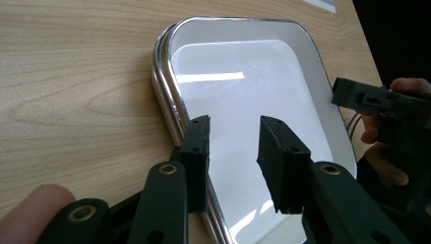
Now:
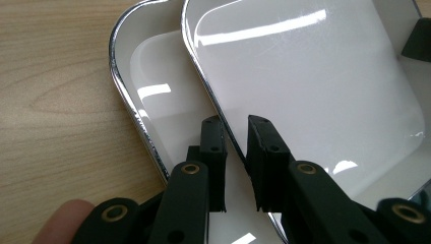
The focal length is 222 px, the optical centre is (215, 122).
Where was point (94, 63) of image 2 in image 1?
[132, 74]
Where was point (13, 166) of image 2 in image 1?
[74, 157]
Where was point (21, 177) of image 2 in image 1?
[80, 167]
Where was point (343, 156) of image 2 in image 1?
hidden
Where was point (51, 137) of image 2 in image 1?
[102, 135]
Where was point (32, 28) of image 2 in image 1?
[85, 40]
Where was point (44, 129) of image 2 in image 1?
[96, 127]
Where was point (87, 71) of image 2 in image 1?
[128, 81]
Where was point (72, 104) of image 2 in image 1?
[117, 107]
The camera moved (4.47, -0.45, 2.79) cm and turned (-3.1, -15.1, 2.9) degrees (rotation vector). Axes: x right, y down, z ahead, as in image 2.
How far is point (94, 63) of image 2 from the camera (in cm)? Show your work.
Match in image 1: (132, 74)
Lens distortion: small
Corrected for the turn = (132, 74) rotated by (3.1, 15.1, -2.9) degrees = (191, 67)
Disparity in x = 191 - 94 = 97 px
Pixels from centre = 191 - 215 = -24 px
Depth = (focal length × move right - pixels from centre × move ahead) / disparity = (222 × 4.47 - (-24) × 2.79) / 97 = (992.34 - (-66.96)) / 97 = 1059.3 / 97 = 10.9 cm
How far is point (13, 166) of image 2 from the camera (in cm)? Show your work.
Match in image 1: (74, 157)
Lens distortion: small
Corrected for the turn = (74, 157) rotated by (3.1, 15.1, -2.9) degrees = (148, 146)
Disparity in x = 148 - 13 = 135 px
Pixels from centre = 148 - 215 = -67 px
Depth = (focal length × move right - pixels from centre × move ahead) / disparity = (222 × 4.47 - (-67) × 2.79) / 135 = (992.34 - (-186.93)) / 135 = 1179.27 / 135 = 8.7 cm
